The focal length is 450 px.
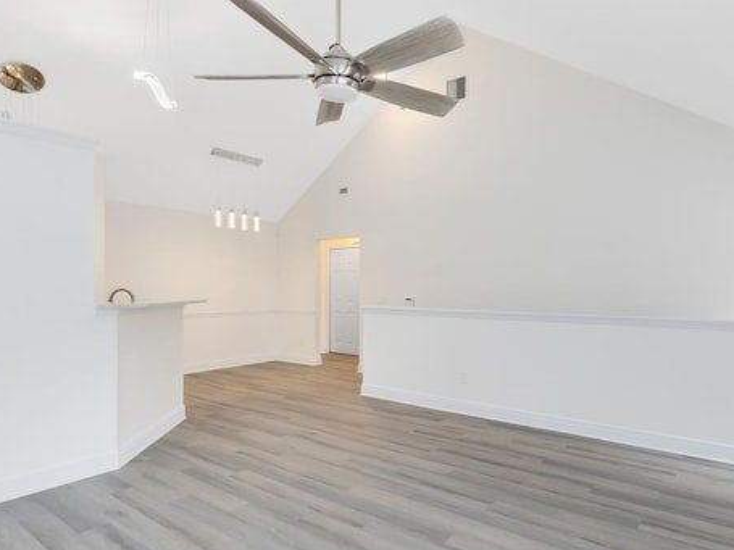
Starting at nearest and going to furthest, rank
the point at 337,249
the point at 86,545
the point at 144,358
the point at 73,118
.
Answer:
the point at 86,545, the point at 144,358, the point at 73,118, the point at 337,249

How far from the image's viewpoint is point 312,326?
305 inches

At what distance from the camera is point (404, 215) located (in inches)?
254

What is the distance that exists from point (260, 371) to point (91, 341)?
13.1 feet

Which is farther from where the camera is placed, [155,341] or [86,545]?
[155,341]

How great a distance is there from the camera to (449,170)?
19.5 feet

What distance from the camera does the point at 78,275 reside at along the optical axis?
133 inches

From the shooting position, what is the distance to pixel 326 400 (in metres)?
5.39

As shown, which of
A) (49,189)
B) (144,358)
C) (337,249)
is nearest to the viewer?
(49,189)

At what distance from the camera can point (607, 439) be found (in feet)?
12.5

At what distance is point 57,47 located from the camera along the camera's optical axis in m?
3.97

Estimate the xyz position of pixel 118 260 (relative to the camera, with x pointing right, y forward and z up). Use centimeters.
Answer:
(-330, 632, 20)

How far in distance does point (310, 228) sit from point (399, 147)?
217cm

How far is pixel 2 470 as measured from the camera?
3087mm

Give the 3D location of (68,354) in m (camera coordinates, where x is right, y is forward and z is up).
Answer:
(-2.05, 3.32, -0.54)

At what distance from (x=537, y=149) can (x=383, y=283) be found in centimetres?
286

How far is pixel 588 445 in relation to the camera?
370 centimetres

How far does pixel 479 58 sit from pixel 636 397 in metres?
4.37

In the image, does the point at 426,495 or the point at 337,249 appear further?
the point at 337,249

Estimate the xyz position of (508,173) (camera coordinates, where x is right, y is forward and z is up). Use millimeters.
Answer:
(1761, 5369, 1253)

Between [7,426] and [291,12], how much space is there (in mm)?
4123

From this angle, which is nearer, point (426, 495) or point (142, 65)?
point (426, 495)

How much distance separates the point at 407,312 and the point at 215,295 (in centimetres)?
364
